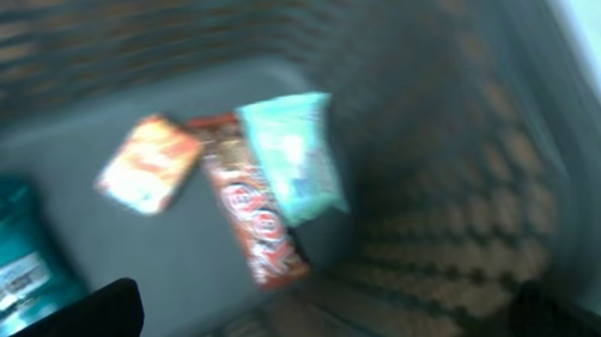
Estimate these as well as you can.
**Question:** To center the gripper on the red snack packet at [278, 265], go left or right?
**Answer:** left

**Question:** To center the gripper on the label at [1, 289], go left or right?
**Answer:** left

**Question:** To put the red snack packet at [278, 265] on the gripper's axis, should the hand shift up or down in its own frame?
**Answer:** down

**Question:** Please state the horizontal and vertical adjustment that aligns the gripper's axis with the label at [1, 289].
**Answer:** 22.8 cm left, 12.7 cm down

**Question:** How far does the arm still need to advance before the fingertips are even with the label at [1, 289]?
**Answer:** 13.4 cm

